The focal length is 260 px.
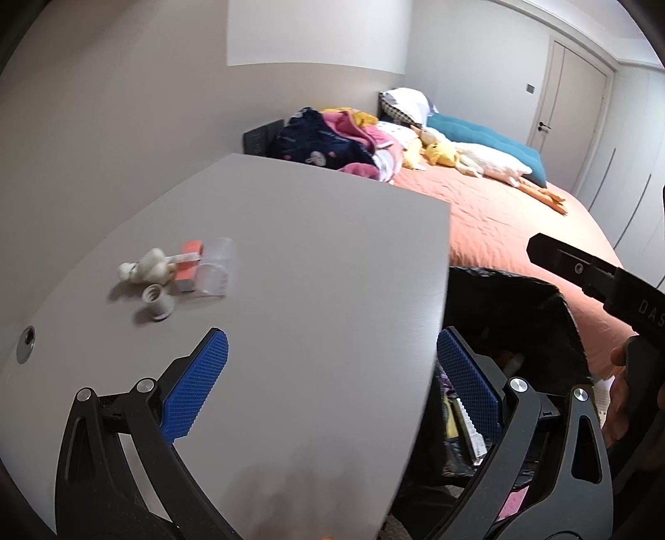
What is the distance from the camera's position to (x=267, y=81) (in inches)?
20.73

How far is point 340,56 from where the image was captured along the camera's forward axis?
31.72 inches

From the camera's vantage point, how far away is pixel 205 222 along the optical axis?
0.34m

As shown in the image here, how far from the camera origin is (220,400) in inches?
6.85

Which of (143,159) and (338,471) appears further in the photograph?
(143,159)

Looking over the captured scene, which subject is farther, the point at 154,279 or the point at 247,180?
the point at 247,180

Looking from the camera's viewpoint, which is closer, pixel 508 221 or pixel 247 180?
pixel 247 180

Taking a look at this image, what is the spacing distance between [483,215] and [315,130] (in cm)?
80.2

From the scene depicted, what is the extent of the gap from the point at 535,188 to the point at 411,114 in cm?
99.7

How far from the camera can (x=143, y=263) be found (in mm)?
220

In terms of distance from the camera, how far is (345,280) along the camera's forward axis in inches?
10.98

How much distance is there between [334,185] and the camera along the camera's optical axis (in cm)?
43.3

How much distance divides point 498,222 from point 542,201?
2.192 ft

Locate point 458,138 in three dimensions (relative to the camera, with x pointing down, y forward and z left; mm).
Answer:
(-894, 1493, -870)

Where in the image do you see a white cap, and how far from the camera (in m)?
[157,301], 0.208 m

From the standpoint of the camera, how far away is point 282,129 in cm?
65.5

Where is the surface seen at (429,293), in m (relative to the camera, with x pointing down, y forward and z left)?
(0.031, 0.274, -0.106)

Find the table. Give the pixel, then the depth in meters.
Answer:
(316,270), 0.286 meters

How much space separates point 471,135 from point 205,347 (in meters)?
1.97
